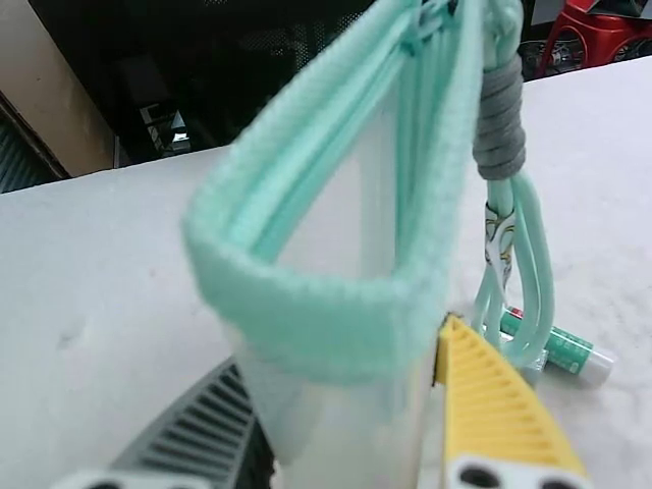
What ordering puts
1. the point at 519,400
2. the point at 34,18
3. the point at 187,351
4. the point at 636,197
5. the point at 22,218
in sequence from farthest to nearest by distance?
the point at 34,18 > the point at 22,218 > the point at 636,197 > the point at 187,351 > the point at 519,400

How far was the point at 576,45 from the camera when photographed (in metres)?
1.684

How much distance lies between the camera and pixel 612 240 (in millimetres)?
320

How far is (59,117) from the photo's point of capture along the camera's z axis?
1.011 metres

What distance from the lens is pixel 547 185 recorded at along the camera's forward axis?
1.213 ft

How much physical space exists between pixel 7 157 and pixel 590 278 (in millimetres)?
978

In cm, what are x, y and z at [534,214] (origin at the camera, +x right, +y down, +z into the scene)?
(7.8, -1.1, 17.2)

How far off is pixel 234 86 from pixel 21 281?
0.341 metres

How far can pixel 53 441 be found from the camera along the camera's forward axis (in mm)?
257

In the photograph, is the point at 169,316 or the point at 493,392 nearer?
the point at 493,392

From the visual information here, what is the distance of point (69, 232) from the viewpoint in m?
0.390

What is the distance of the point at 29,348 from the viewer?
30.6 centimetres

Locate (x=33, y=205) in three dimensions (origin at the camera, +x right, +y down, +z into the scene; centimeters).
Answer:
(-26.8, -3.6, 42.3)

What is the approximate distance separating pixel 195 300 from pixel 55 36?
3.784 ft

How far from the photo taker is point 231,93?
1.925 ft

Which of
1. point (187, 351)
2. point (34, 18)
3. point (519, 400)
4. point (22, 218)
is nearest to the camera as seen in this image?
point (519, 400)

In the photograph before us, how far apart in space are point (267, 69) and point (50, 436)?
45.1 centimetres

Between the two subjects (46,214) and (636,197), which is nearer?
(636,197)

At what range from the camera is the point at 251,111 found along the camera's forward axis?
611 millimetres

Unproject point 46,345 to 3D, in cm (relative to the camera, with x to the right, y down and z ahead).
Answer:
(-18.5, 6.7, 30.7)

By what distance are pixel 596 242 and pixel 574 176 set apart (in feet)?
0.255

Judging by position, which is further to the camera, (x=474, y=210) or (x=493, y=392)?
(x=474, y=210)

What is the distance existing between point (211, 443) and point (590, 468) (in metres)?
0.208
